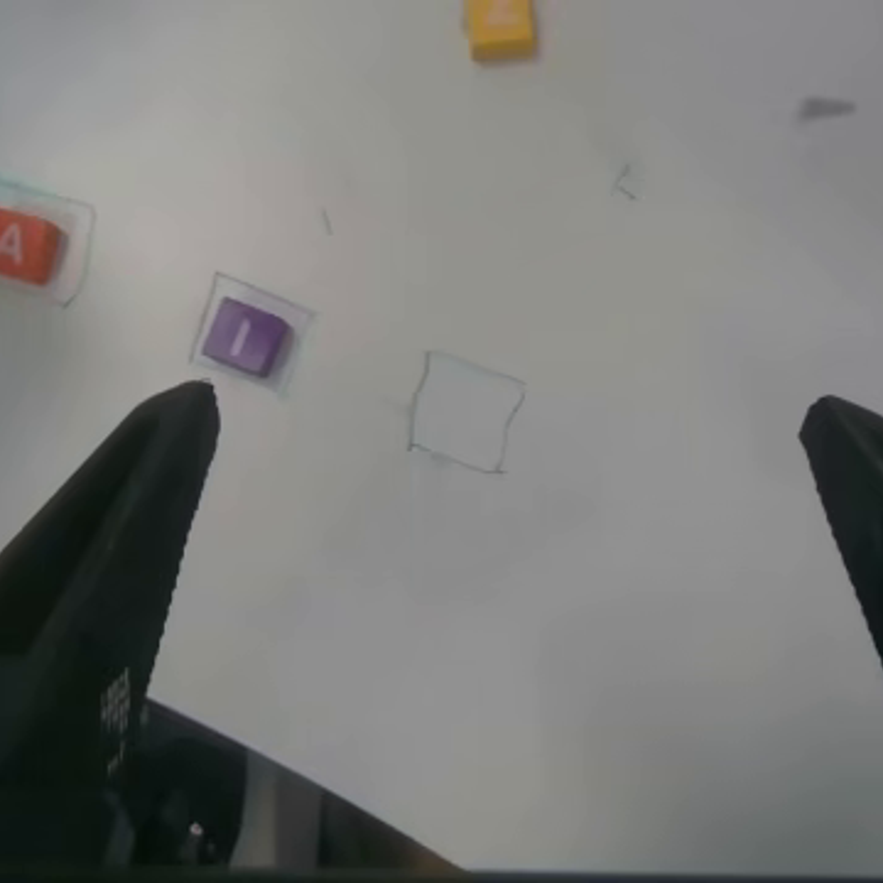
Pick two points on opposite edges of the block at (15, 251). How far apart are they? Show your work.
Physical size ≈ 3.1 cm
Edges: (8, 278), (26, 214)
Size in pixels = sqrt((26 - 8)^2 + (278 - 214)^2) = 66 px
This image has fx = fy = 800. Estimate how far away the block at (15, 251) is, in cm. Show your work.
Distance = focal length * physical size / size in pixels = 800 * 3.1 / 66 = 37.6 cm
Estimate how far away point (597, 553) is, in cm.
38.9
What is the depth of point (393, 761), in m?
0.387
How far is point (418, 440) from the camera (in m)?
0.389
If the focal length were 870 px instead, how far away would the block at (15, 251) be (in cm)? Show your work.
Distance = focal length * physical size / size in pixels = 870 * 3.1 / 66 = 40.9 cm
